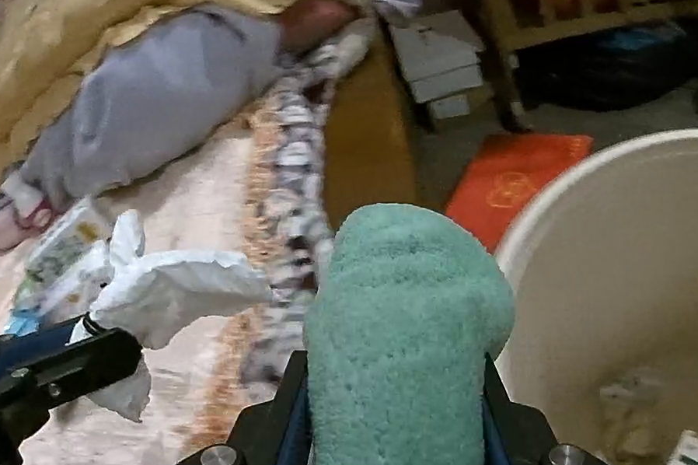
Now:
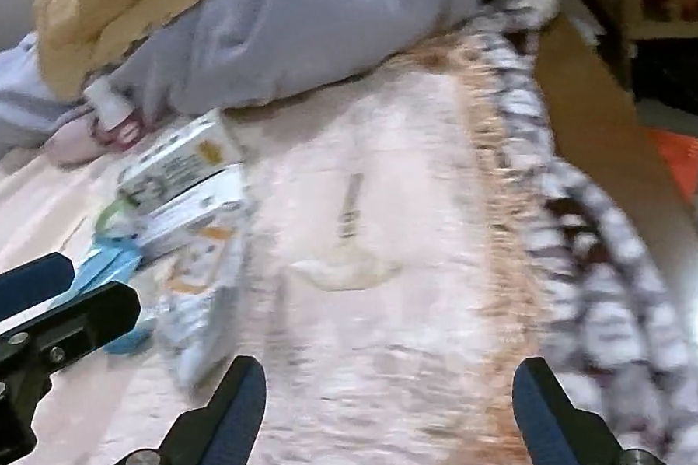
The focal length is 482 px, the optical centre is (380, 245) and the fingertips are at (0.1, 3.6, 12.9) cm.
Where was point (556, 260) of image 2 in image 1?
[287, 290]
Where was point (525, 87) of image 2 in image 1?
[303, 138]
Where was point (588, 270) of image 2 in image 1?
[296, 296]
